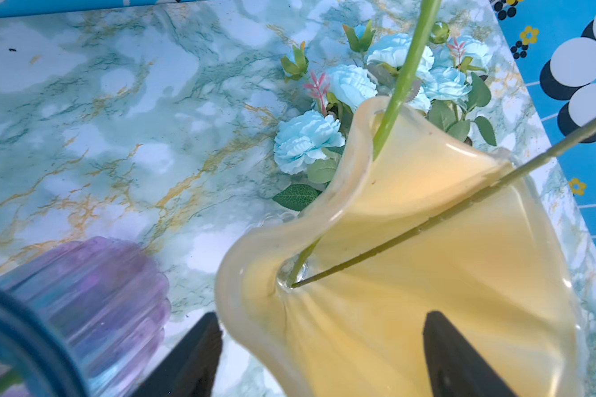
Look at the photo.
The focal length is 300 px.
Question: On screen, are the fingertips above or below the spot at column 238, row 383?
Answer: above

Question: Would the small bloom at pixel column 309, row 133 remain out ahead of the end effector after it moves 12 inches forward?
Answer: no

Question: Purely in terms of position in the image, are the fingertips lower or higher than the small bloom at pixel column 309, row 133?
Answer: lower

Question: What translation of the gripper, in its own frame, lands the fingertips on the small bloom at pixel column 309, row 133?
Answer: left 0.3 inches, down 0.8 inches, forward 8.0 inches

